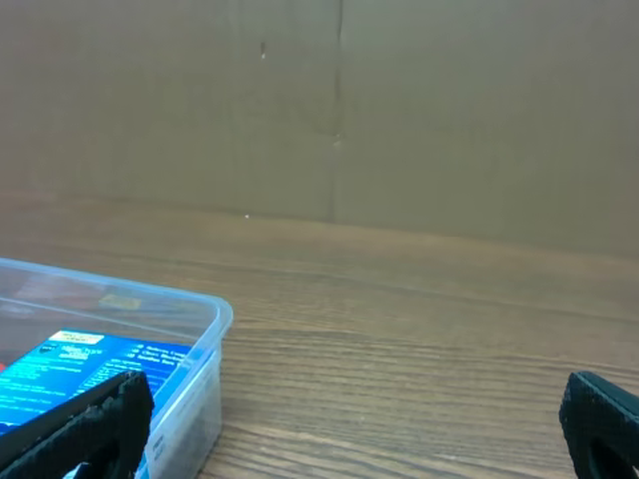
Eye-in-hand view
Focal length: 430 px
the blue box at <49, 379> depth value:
10.1 inches.
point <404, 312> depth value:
17.4 inches.
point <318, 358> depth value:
15.0 inches.
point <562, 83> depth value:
19.8 inches.
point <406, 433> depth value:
12.2 inches.
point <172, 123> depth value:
24.9 inches.
